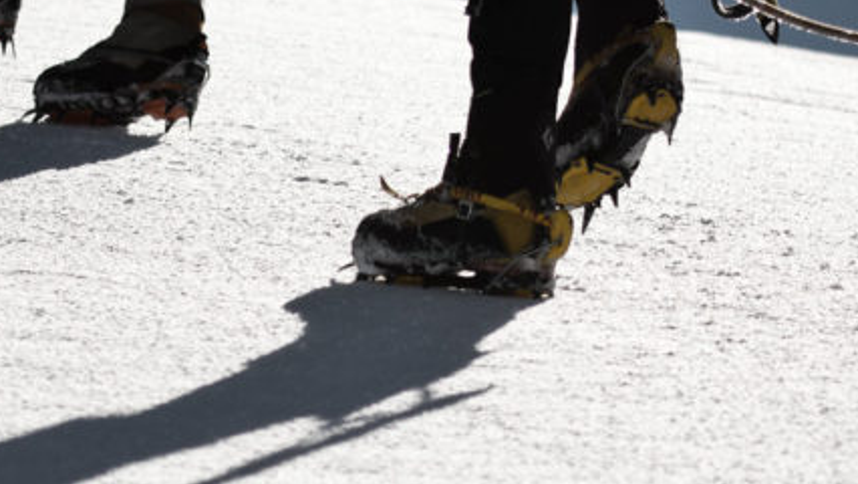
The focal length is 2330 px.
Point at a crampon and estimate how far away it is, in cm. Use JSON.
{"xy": [464, 243], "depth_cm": 303.8}
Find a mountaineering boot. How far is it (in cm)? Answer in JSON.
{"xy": [617, 113], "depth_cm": 326.9}
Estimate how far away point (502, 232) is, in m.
3.029
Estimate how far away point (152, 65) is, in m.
4.025
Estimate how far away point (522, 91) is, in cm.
306.0
